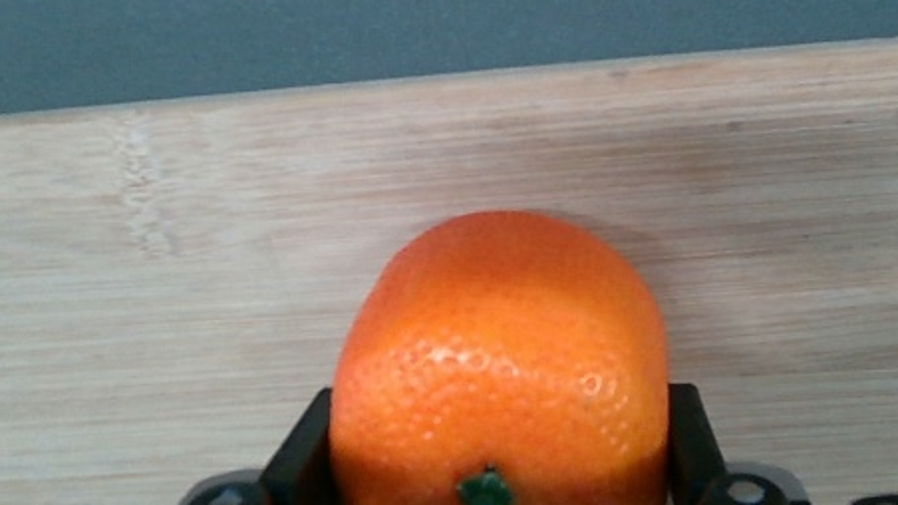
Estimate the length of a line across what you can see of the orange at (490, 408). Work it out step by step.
Actual size ≈ 5.9 cm
Edge pixels: (332, 408), (668, 408)
Size in pixels = 668 - 332 = 336 px
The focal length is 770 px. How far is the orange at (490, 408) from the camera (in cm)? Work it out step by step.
Depth = focal length * actual size / size in pixels = 770 * 5.9 / 336 = 13.5 cm
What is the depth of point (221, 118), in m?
0.171
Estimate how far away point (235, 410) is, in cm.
18.7
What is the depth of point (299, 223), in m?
0.175
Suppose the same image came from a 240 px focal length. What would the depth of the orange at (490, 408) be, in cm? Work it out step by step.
Depth = focal length * actual size / size in pixels = 240 * 5.9 / 336 = 4.2 cm
